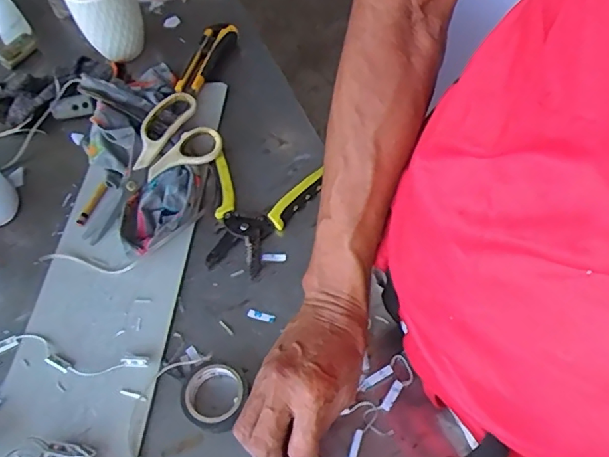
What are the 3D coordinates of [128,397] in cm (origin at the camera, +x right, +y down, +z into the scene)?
(-15.1, 14.5, 45.1)

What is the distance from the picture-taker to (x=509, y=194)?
0.841 feet

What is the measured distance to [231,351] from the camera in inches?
18.65

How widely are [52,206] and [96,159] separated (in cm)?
7.7

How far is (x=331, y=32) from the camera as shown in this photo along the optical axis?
6.425 ft

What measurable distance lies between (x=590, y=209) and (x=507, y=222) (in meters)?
0.04

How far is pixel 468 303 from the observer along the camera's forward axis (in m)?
0.28

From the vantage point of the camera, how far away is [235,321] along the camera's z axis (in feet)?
1.61

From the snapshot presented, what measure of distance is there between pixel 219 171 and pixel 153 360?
21.0 centimetres

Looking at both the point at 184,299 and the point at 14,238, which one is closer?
the point at 184,299

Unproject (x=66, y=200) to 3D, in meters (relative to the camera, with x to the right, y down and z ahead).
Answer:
(-0.261, -0.030, 0.575)

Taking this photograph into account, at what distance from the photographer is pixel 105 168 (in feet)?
1.87

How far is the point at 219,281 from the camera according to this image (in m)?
0.51

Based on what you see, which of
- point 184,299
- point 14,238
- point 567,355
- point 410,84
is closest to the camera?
point 567,355

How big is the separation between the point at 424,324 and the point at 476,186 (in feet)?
0.32

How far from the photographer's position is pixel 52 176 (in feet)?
2.04

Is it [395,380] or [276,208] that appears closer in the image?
[395,380]

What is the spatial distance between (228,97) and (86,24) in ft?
0.63

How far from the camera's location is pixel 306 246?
0.53 m

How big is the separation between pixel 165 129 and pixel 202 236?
0.476ft

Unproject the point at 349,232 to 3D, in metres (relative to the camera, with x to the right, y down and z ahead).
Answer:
(0.035, 0.003, 0.404)

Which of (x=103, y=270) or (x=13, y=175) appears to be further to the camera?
(x=13, y=175)

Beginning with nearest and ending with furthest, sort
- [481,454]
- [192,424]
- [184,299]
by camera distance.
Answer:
[481,454] < [192,424] < [184,299]
